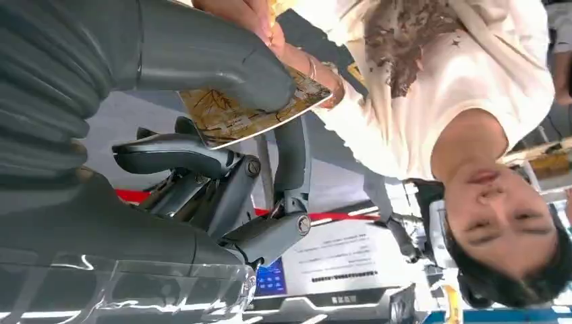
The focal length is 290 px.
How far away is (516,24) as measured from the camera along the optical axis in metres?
0.592

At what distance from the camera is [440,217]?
169.9cm

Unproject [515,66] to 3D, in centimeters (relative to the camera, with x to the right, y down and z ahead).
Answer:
(47.5, -20.3, 60.0)

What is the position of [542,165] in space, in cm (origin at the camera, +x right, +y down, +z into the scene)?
(178.5, 0.6, 201.3)

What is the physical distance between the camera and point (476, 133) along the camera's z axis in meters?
0.584

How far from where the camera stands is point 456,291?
1.550m

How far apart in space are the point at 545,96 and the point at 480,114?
0.144 m

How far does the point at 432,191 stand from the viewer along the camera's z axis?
177.4 cm

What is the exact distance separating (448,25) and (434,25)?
0.027 m

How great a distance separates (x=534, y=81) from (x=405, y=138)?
0.272m

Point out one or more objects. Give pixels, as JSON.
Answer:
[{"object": "card", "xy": [253, 112]}]

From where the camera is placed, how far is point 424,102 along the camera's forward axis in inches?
25.06

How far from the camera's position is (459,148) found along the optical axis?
0.586 m

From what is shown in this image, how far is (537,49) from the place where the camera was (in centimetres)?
59.4
